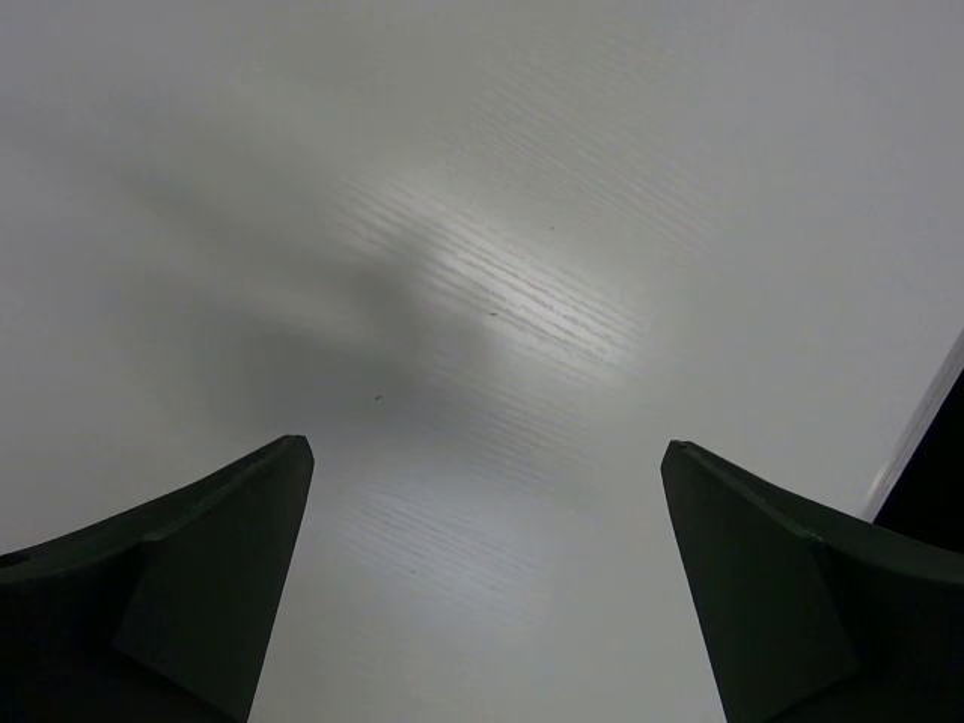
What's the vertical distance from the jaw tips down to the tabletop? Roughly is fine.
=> I'd estimate 137 millimeters.
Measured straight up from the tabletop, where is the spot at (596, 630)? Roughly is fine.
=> Its height is 0 millimeters.
